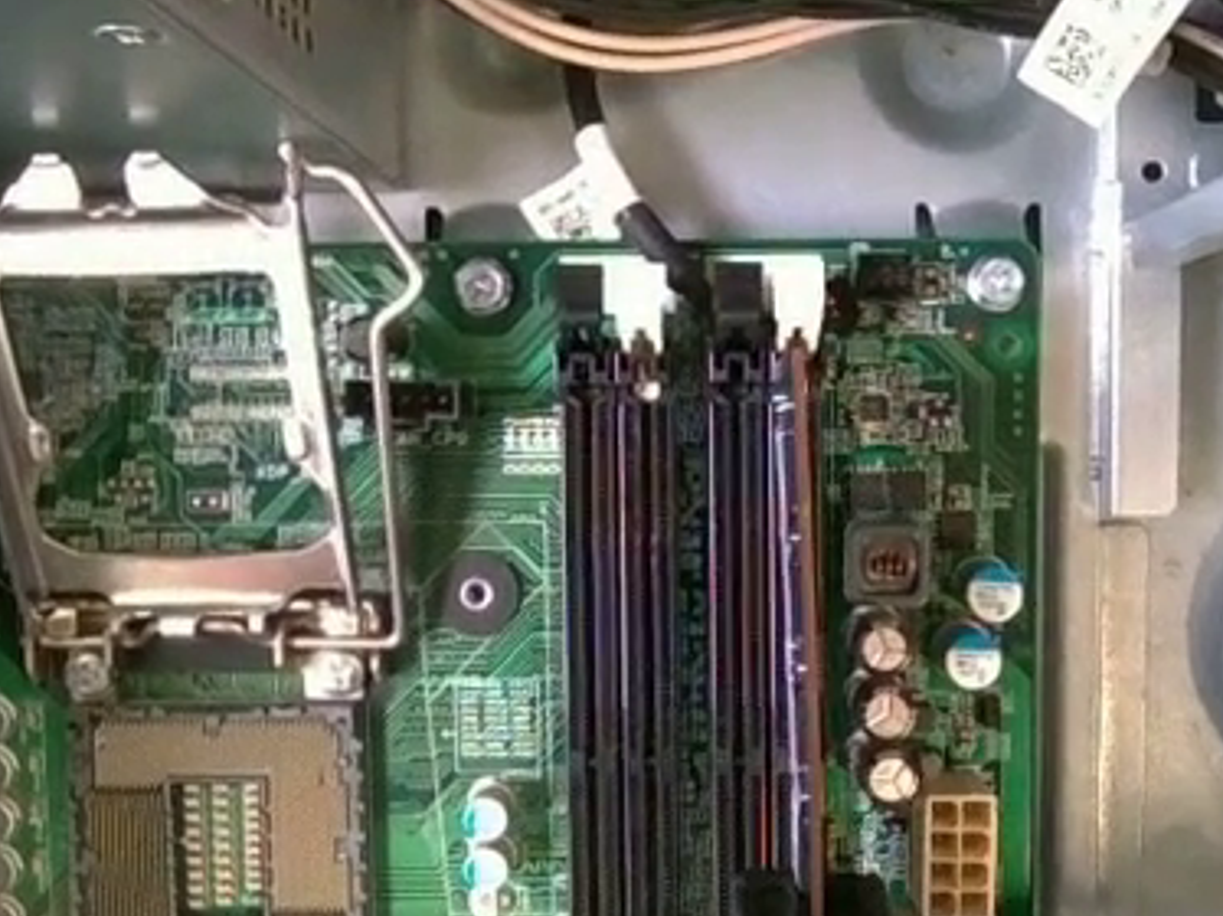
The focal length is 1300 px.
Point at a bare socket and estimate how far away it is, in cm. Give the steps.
Location: (237, 842)
Opposite edges: (86, 850), (361, 850)
Size in the image = 361 - 86 = 275 px
Physical size ≈ 4.0 cm
Depth = focal length * physical size / size in the image = 1300 * 4.0 / 275 = 18.9 cm
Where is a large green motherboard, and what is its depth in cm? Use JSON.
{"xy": [465, 796], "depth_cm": 18.5}
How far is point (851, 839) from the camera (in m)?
0.18
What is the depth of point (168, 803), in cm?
18.2
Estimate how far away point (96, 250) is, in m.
0.16
